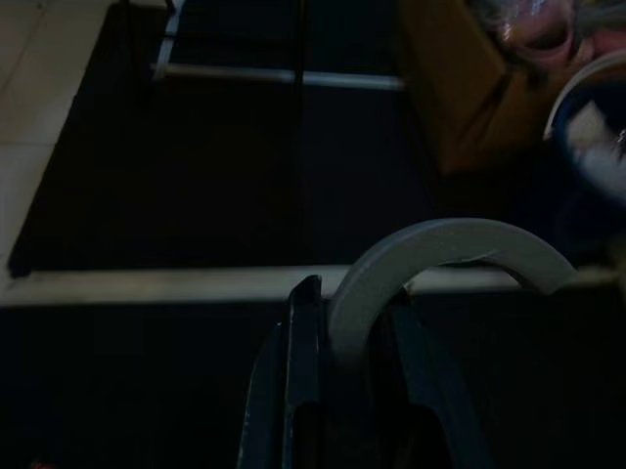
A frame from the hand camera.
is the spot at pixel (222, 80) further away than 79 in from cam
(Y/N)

N

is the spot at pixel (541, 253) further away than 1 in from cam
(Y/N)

Y

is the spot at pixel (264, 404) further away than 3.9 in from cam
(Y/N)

N

